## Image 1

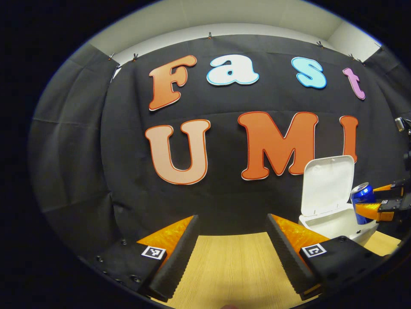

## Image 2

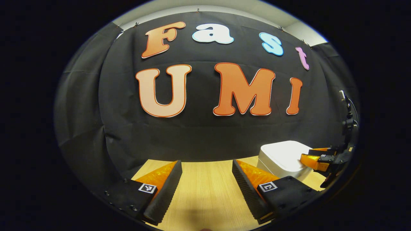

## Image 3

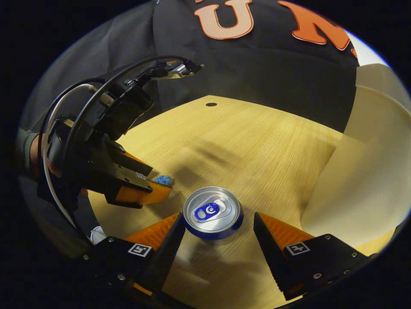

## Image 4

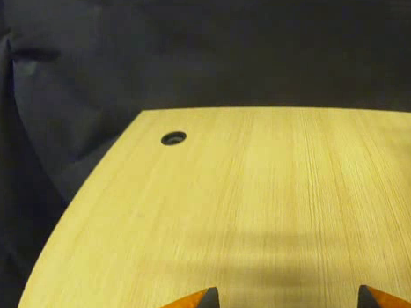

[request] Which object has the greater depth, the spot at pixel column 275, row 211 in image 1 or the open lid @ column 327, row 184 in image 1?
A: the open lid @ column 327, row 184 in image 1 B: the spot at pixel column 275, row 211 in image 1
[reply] B
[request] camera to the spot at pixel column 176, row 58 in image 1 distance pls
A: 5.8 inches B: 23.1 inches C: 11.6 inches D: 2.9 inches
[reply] B
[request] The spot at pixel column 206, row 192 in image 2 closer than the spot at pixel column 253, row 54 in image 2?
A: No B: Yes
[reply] B
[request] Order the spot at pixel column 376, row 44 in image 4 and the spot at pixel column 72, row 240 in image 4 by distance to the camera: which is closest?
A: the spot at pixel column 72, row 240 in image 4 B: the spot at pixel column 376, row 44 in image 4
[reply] A
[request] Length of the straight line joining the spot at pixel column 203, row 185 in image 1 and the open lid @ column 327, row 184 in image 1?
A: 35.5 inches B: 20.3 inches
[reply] B
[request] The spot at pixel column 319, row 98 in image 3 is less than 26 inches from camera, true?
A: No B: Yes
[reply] B
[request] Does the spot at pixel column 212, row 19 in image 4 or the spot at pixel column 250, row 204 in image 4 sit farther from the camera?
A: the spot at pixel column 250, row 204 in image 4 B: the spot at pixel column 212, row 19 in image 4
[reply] B
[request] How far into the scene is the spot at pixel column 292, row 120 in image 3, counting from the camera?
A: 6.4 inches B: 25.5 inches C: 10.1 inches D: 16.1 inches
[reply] D
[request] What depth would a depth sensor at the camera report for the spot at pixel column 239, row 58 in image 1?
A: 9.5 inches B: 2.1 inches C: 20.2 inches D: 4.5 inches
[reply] C
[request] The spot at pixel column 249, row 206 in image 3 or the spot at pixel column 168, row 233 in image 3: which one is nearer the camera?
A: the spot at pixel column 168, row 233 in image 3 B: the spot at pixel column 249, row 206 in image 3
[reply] A
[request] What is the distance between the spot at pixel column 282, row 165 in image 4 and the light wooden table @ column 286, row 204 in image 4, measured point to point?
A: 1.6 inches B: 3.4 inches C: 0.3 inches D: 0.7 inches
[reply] B
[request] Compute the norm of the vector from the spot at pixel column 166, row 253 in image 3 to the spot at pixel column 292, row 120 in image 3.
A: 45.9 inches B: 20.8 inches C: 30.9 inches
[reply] B
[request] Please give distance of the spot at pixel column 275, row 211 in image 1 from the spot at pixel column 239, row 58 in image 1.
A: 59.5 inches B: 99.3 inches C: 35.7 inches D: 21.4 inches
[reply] C
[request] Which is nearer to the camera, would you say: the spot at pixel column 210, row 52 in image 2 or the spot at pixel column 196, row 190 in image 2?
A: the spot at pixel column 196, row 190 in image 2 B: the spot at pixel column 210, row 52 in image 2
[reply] A
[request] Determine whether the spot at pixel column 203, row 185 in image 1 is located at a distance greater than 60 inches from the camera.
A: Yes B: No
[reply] B
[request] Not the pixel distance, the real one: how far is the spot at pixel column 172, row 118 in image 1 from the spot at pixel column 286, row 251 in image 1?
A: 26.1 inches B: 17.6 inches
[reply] A
